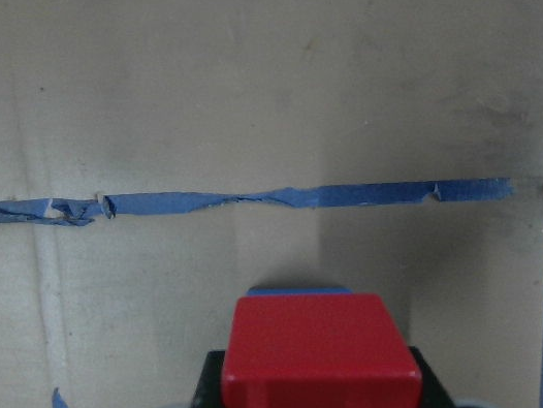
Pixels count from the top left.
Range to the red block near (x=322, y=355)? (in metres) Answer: ~0.128 metres
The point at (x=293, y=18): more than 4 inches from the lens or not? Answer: yes
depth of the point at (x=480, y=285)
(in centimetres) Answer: ~22.5 centimetres
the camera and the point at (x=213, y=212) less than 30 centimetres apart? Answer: yes
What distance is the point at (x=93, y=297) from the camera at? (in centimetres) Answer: ~22.6 centimetres
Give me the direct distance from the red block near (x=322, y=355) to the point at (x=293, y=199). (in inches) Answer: ~3.9 inches
